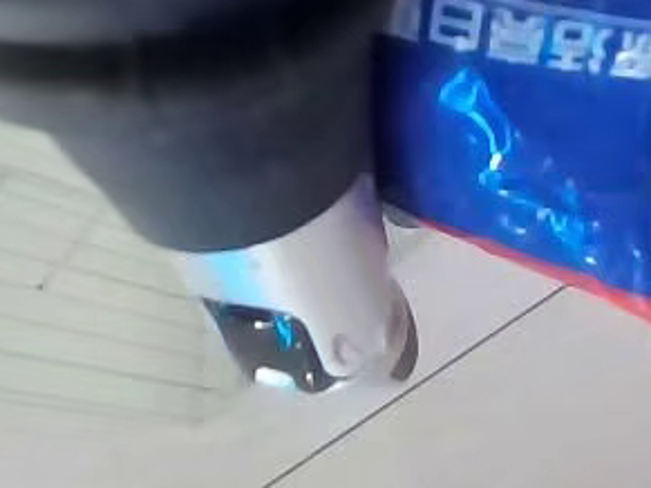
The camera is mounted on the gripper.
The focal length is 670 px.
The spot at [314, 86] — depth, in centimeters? 7.0 centimeters
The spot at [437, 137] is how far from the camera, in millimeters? 84 millimeters
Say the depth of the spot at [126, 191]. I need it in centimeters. 7.6 centimeters
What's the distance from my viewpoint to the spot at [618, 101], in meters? 0.076 meters
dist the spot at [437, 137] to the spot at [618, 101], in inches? 0.9 inches
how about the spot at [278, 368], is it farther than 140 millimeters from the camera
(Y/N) N
